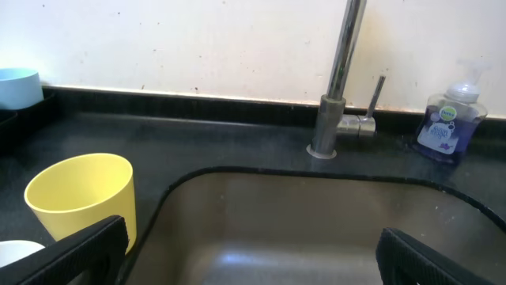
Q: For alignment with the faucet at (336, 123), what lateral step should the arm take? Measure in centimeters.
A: right: 12.2 cm
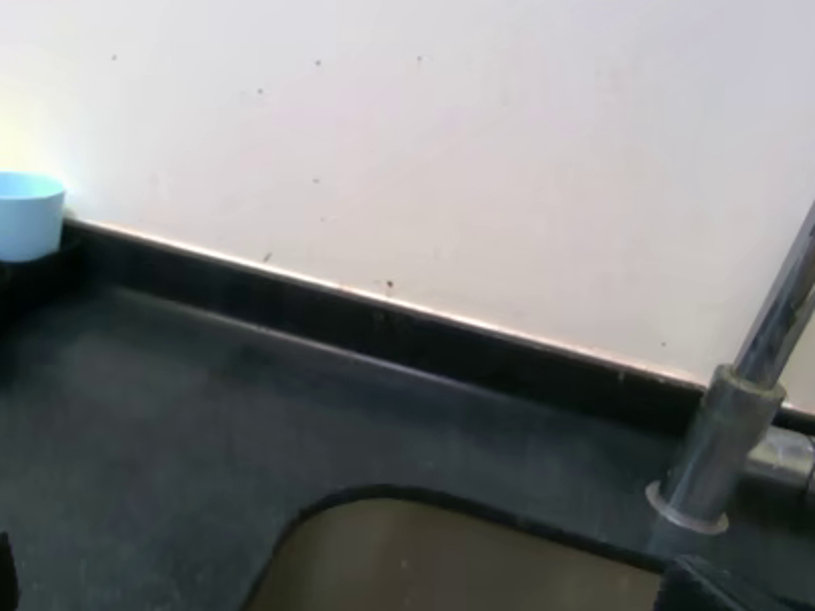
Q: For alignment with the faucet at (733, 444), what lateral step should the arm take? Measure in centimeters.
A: right: 22.2 cm
